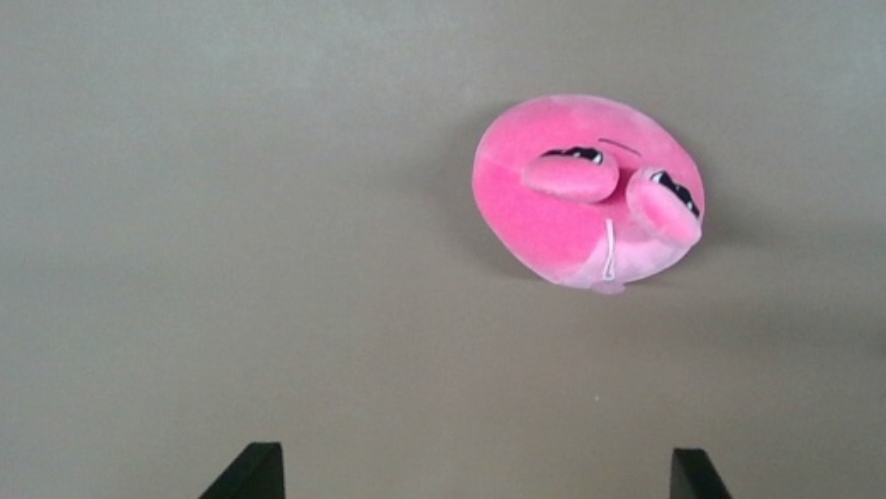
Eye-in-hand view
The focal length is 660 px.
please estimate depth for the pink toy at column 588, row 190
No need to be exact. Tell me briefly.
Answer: The pink toy at column 588, row 190 appears at a camera distance of 16 in.
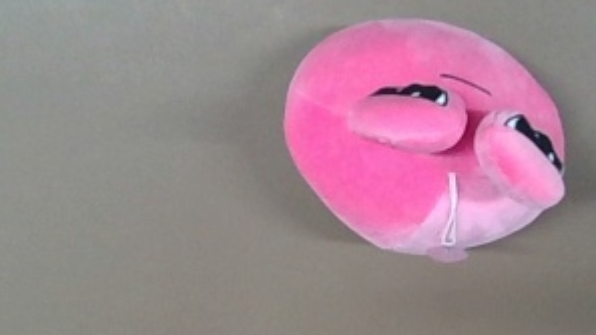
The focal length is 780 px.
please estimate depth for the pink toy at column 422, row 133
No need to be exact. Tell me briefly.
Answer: The pink toy at column 422, row 133 appears at a camera distance of 16 in.
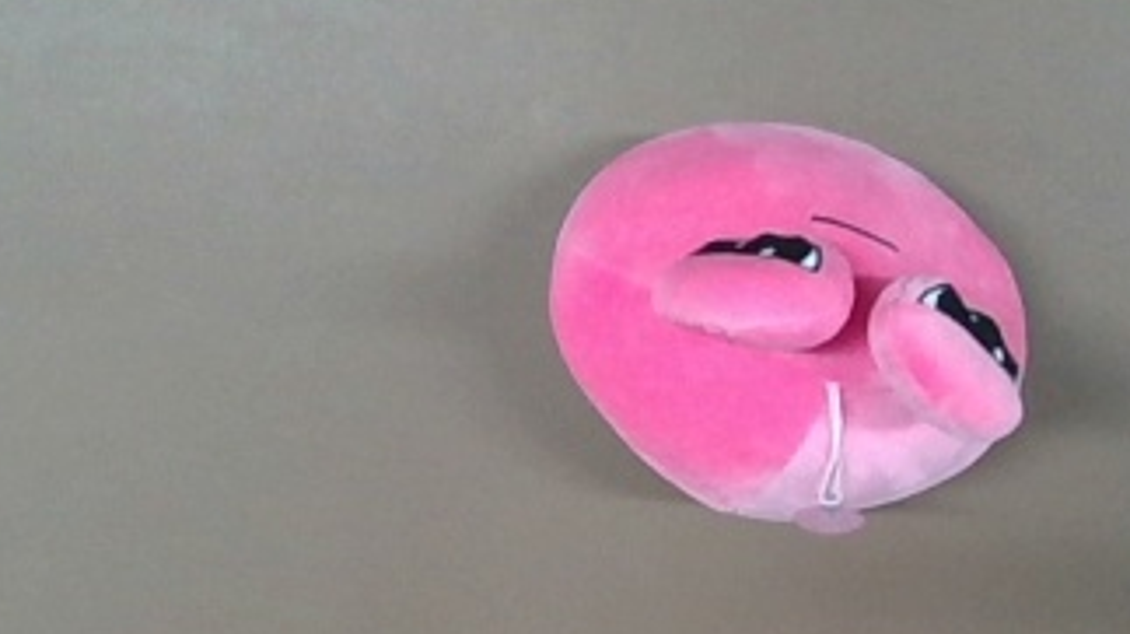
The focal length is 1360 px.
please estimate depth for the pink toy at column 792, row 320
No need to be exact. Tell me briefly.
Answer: The pink toy at column 792, row 320 appears at a camera distance of 16 in.
